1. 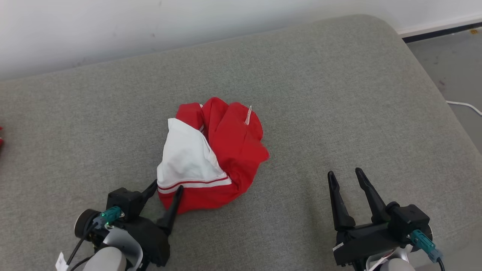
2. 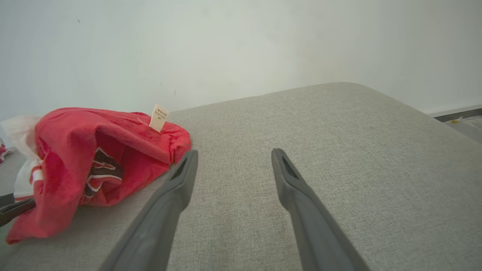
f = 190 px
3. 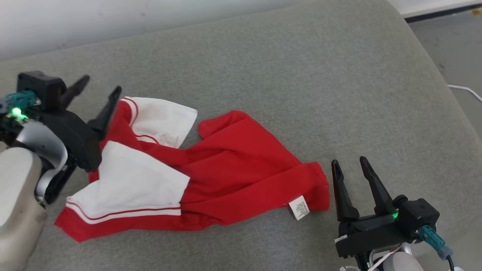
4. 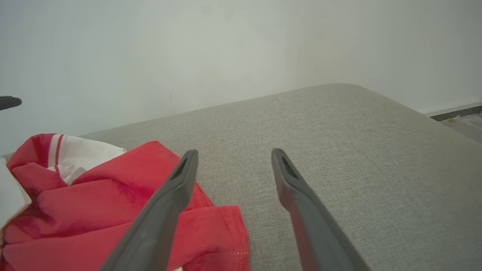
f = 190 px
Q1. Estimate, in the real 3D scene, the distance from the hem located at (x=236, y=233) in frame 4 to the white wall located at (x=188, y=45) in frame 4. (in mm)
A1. roughly 537 millimetres

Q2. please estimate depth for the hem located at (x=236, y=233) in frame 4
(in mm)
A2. roughly 151 millimetres

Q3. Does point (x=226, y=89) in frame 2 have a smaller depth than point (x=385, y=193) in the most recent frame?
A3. no

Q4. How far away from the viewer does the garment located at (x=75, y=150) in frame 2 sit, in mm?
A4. roughly 153 millimetres

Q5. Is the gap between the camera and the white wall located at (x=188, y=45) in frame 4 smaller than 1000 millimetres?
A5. yes

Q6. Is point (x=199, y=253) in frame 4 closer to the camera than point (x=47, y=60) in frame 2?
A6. yes

